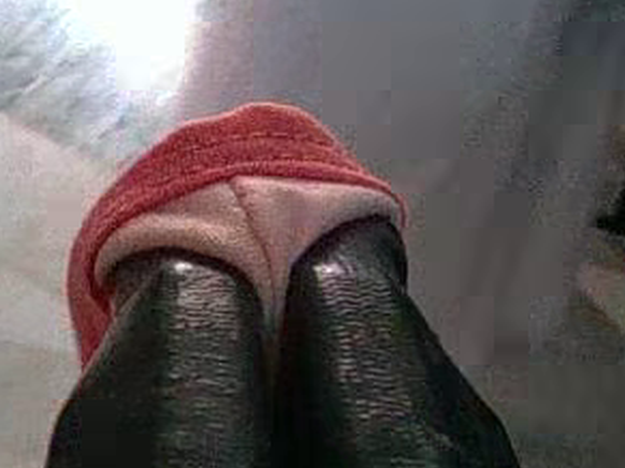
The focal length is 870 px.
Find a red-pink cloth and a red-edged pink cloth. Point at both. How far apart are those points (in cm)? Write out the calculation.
Red-pink cloth: pixel (273, 140), depth ~ 8.8 cm
Red-edged pink cloth: pixel (200, 192), depth ~ 8.2 cm
Gap across the image ~ 0.9 cm
Depth gap = 8.8 - 8.2 = 0.6 cm
Total distance = sqrt(gap across the image**2 + depth gap**2) = sqrt(0.9**2 + 0.6**2) = 1.1 cm
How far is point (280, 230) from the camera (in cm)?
7.8
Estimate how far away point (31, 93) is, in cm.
117.5
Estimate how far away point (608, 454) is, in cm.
85.3
